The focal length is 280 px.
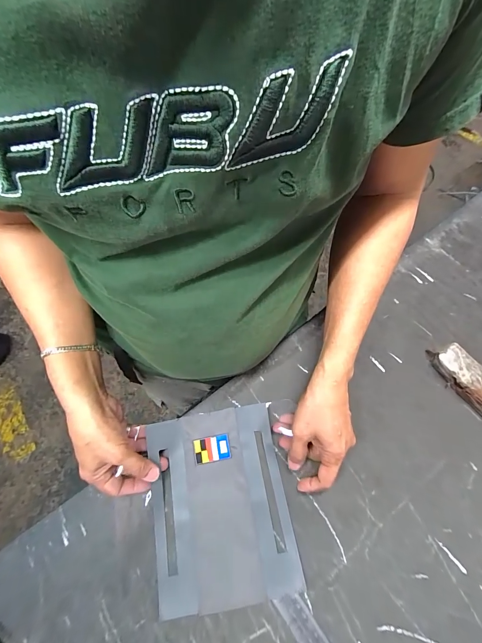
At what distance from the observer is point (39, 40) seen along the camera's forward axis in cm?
11.7

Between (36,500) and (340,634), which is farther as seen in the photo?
(36,500)

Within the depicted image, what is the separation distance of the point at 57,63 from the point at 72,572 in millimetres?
514

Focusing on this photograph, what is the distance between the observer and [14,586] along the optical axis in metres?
0.358

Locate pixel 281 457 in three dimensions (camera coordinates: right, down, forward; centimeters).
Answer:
(5.7, 19.1, 39.2)

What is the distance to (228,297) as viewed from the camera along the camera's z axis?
253 mm

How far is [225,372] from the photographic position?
0.336 metres

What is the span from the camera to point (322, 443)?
0.334 m

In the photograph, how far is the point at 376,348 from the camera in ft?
1.454

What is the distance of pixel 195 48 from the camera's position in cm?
12.8

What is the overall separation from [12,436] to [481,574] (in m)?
1.756

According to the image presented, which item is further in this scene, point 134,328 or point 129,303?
point 134,328

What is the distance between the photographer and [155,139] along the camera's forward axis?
0.523 feet

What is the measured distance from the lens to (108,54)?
0.403 feet

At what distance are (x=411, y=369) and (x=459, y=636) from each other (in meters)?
0.306

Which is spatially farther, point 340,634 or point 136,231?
point 340,634

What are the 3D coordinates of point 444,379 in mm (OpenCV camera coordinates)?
(306, 87, 419)

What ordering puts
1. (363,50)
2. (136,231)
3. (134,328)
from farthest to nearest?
1. (134,328)
2. (136,231)
3. (363,50)

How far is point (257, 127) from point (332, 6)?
54 mm

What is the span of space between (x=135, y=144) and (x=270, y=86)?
78 millimetres

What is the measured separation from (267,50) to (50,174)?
13.1 centimetres

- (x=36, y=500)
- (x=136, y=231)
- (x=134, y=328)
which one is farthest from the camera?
(x=36, y=500)

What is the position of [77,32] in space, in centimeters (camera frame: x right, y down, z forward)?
(-6.7, -11.8, 11.4)
